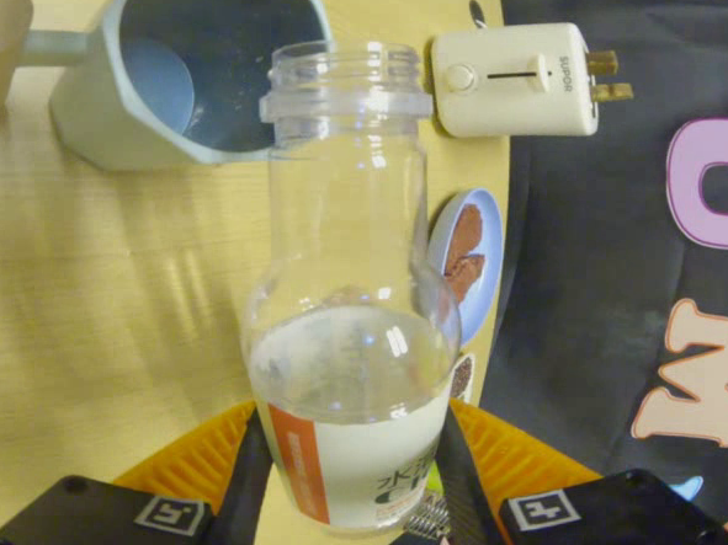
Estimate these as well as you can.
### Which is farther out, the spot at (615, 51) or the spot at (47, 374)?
the spot at (615, 51)

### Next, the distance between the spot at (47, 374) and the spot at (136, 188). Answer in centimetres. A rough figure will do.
13 cm

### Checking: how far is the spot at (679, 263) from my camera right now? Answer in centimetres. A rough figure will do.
57 cm

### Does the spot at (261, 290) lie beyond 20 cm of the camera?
no

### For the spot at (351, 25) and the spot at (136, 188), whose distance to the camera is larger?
the spot at (351, 25)

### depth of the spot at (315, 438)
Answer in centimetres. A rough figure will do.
10 cm

